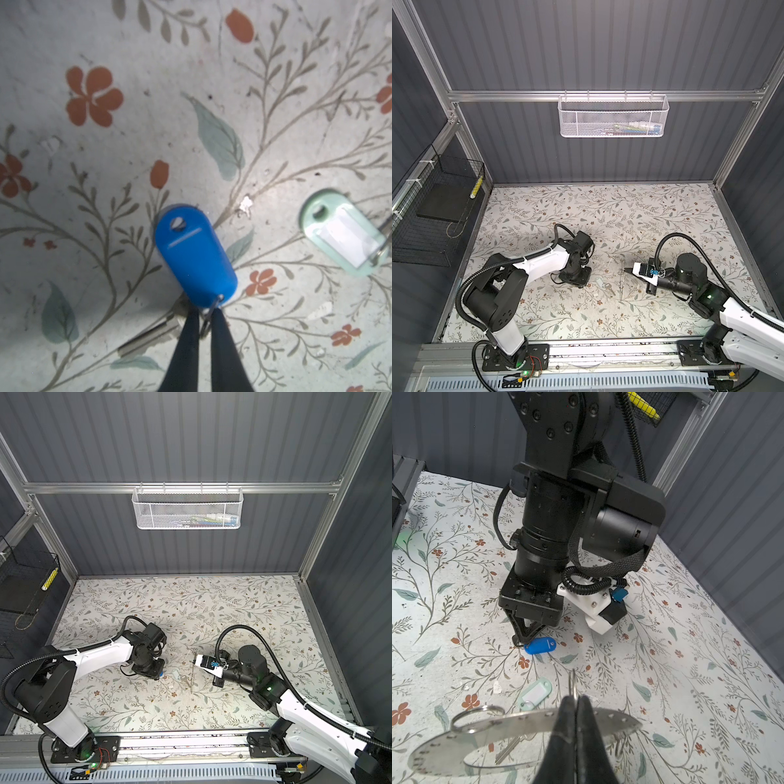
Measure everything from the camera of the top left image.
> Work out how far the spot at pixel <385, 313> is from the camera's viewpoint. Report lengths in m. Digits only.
0.125
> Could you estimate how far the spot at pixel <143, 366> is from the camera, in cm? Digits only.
11.2
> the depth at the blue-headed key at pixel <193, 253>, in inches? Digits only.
3.4
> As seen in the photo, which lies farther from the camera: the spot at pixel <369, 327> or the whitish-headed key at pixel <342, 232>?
spot at pixel <369, 327>
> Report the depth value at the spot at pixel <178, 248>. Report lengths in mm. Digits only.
85
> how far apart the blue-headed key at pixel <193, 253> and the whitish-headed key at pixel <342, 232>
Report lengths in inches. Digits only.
2.5
